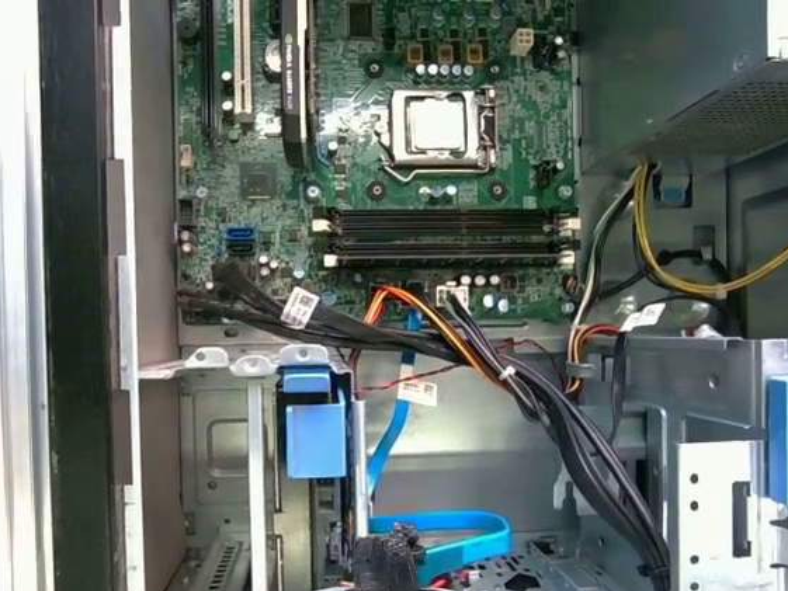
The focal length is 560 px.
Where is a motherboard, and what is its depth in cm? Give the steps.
Location: (370, 143)
Edge pixels: (177, 160), (572, 160)
Size in the image = 572 - 177 = 395 px
Actual size ≈ 24.1 cm
Depth = focal length · actual size / size in the image = 560 · 24.1 / 395 = 34.2 cm
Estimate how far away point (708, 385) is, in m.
0.232
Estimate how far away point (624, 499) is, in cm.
24.7
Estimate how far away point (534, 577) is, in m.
0.321
